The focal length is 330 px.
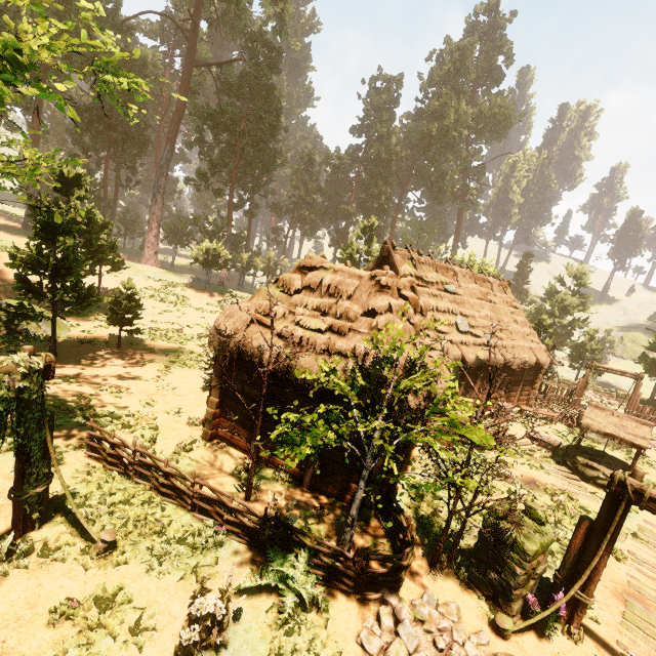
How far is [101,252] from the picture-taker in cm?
2103

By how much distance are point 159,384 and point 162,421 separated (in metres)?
3.11

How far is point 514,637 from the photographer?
647 cm

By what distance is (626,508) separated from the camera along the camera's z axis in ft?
20.6

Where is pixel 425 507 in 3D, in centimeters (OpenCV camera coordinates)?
(286, 526, 959)

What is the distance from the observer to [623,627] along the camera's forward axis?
23.6 ft

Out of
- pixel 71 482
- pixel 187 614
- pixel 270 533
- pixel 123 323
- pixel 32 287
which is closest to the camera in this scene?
pixel 187 614

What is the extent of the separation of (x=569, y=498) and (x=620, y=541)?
1.79 m

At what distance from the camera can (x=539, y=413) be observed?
19.6m

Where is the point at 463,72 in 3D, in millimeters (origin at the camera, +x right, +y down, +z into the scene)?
(21195, -39910, 51188)

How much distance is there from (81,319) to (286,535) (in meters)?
20.4

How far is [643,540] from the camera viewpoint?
34.2 feet

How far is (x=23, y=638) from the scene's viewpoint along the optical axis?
16.1 ft

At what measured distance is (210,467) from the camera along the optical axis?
379 inches

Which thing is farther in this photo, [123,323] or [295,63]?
[295,63]

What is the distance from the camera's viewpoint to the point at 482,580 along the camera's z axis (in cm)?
713

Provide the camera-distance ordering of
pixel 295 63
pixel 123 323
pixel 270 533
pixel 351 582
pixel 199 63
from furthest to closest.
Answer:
pixel 295 63
pixel 199 63
pixel 123 323
pixel 270 533
pixel 351 582

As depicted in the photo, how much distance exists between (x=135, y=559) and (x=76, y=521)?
5.62ft

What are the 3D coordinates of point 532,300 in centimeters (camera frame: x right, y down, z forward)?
(3561, -473, 5712)

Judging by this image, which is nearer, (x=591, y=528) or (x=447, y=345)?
(x=591, y=528)

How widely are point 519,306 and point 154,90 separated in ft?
231

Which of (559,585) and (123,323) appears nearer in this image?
(559,585)

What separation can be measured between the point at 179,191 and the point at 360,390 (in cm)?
6732
